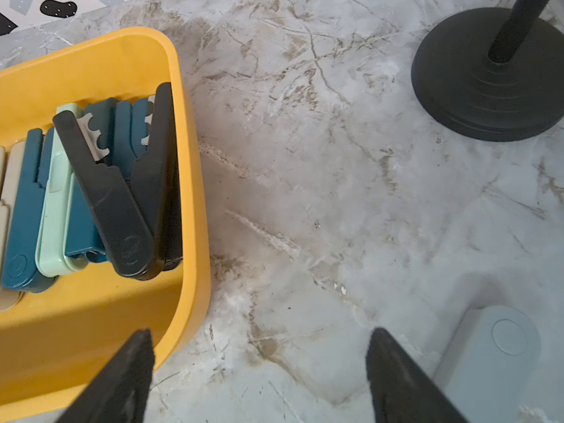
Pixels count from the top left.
Relative to the black pruning pliers near (128, 206), is the camera's pointing error a leftward one?
[a] yes
[b] no
=> [b] no
Would a person facing the camera need to reach to their left to get the black pruning pliers near (128, 206)?
[a] no
[b] yes
=> [a] no
